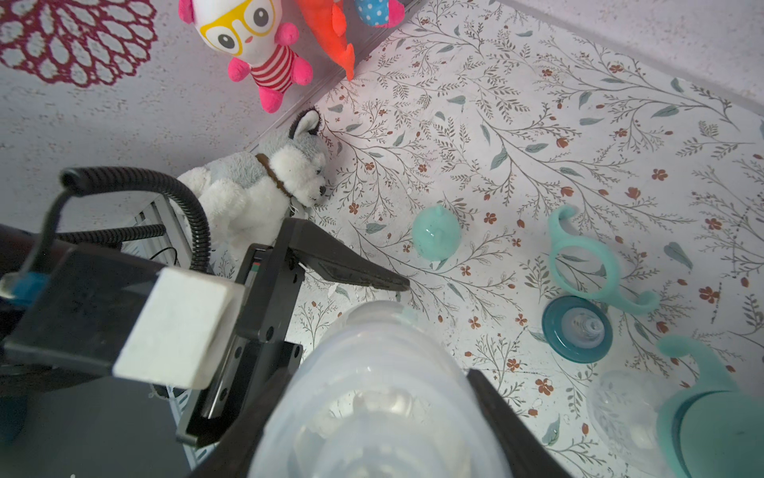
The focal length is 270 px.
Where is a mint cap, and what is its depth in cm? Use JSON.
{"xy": [436, 238], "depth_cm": 33.8}
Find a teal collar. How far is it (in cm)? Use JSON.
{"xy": [576, 329], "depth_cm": 28.4}
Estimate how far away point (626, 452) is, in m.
0.268
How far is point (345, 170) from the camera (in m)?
0.465
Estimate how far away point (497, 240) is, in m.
0.366
